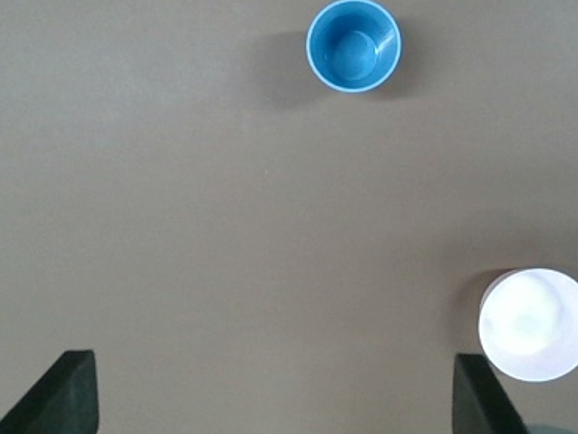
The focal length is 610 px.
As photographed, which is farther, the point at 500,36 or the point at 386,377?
the point at 386,377

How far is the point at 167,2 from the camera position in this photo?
24.57 inches

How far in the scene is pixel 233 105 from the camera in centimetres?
63.8

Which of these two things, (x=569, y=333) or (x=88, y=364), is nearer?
(x=88, y=364)

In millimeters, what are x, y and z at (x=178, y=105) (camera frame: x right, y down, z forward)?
(-117, -119, 642)

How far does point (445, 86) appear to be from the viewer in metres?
0.62

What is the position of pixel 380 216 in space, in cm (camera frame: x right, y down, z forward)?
(9.8, -0.2, 64.7)

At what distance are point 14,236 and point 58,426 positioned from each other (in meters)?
0.60

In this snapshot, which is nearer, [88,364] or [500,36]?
[88,364]

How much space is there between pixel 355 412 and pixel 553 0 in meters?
0.49

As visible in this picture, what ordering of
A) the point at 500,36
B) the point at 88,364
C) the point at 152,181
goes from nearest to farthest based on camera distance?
1. the point at 88,364
2. the point at 500,36
3. the point at 152,181

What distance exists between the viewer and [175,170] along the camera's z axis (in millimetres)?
654

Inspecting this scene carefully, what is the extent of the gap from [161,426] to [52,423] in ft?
2.00

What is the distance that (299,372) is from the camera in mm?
682

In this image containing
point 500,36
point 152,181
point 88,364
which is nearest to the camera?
point 88,364

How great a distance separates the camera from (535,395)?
0.67 m

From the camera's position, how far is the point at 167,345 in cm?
68.8

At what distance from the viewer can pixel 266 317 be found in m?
0.67

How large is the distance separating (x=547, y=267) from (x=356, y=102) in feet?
0.89

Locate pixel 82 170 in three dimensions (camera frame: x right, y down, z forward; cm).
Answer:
(-22.4, -5.1, 66.2)

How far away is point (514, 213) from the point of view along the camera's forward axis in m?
0.64

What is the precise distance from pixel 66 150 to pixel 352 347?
0.38m

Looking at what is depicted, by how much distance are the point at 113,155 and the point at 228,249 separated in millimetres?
160
